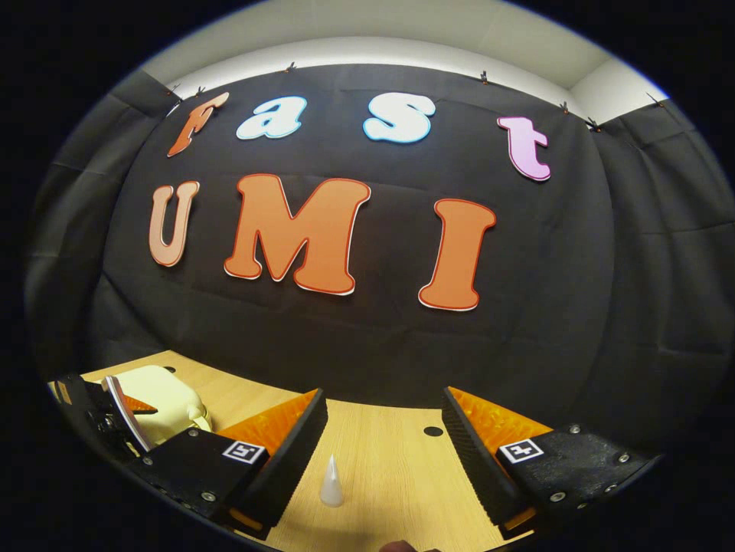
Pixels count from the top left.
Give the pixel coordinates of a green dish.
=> not visible
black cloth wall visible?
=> yep
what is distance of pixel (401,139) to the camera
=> 523 millimetres
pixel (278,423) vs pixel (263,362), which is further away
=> pixel (263,362)
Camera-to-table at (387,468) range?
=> 345 millimetres
